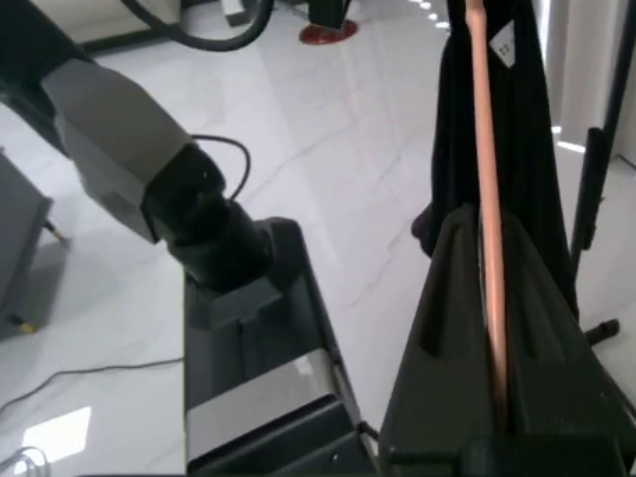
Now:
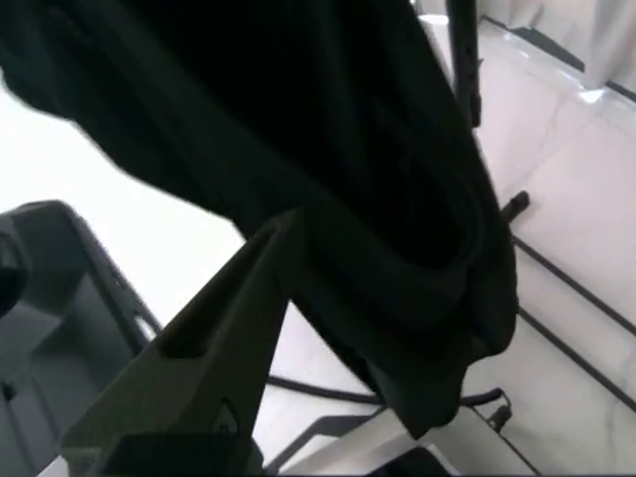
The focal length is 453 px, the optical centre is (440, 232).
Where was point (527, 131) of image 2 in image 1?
[634, 266]
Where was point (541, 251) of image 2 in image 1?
[618, 382]
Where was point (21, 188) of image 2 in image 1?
hidden
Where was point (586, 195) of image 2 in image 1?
out of view
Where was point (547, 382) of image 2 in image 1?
out of view
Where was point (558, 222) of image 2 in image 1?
out of view
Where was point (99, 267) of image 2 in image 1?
[309, 270]
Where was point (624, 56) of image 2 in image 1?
out of view
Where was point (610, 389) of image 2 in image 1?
out of view
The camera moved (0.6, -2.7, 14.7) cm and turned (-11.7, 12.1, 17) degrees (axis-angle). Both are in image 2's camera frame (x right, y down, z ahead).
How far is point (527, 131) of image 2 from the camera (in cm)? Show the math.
In image 1: (634, 266)
Lens distortion: small
Corrected for the turn = (634, 266) rotated by (11.7, -12.1, -17) degrees = (520, 133)
Parallax in x = 520 - 527 = -7 px, too small to triangulate
Depth ≈ 140.6 cm
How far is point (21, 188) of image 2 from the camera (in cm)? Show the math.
In image 1: hidden, so can't triangulate
Depth ≈ 151.5 cm
